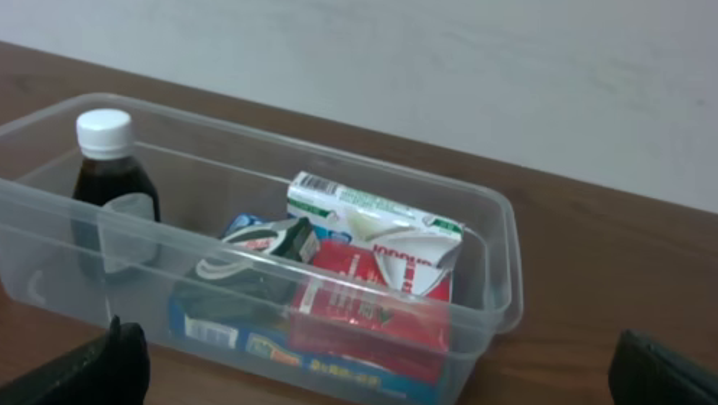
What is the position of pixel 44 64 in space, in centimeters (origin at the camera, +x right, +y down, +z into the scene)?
(-41.6, -18.3, 62.9)

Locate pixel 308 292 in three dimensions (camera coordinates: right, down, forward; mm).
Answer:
(-25, 45, 238)

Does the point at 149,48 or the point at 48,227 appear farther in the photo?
the point at 149,48

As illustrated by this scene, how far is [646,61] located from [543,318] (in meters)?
0.335

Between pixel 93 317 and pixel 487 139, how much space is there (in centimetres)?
46.5

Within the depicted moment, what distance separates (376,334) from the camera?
23.9cm

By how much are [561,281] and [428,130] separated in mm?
266

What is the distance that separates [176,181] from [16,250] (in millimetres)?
116

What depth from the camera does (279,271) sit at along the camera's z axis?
0.766ft

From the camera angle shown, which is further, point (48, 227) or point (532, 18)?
point (532, 18)

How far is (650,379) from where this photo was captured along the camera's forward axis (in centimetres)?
8.1

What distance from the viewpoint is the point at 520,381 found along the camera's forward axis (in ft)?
1.016

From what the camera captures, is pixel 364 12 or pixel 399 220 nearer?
pixel 399 220

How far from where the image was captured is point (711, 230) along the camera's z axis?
1.737ft

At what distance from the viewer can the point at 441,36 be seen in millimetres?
536

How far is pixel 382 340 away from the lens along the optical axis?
0.243m

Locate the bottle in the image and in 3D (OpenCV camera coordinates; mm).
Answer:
(110, 188), at (-151, -8, 291)

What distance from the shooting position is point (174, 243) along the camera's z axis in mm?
238
